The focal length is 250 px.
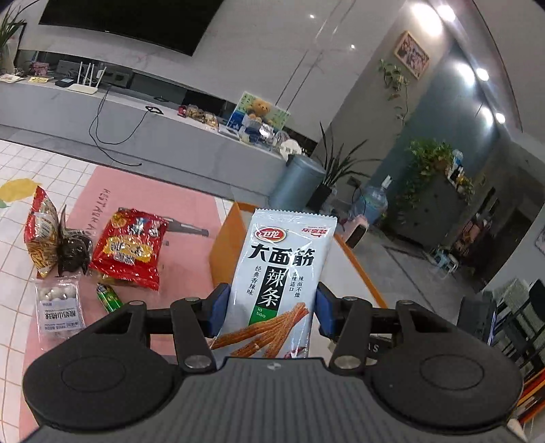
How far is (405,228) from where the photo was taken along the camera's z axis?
8.298ft

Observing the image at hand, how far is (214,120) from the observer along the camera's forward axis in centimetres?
154.5

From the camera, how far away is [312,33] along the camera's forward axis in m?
1.375

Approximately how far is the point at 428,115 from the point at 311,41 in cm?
146.8

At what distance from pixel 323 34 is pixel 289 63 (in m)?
0.356

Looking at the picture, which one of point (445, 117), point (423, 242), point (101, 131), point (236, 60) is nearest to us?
point (101, 131)

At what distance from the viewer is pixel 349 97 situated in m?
1.772

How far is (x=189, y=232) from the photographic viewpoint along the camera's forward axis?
441mm

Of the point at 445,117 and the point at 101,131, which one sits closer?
the point at 101,131

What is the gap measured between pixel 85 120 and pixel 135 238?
137.0 cm

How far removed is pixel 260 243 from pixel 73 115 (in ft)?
5.253

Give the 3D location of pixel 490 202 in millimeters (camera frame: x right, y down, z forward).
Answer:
(4107, -479, 3457)

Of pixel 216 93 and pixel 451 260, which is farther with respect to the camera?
pixel 451 260

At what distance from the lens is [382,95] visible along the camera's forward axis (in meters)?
1.821

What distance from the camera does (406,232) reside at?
256.9cm

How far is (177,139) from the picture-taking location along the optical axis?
1370 mm

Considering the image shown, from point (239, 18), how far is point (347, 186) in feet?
5.751

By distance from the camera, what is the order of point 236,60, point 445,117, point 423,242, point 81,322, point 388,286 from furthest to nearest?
1. point 423,242
2. point 445,117
3. point 388,286
4. point 236,60
5. point 81,322

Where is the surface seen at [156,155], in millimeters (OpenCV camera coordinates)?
(-709, -441, 1385)

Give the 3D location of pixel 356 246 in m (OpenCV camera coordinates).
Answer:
(0.654, 0.143, 1.909)

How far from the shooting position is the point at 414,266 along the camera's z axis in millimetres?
2296

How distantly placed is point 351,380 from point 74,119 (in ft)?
5.529

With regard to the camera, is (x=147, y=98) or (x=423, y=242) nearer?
(x=147, y=98)
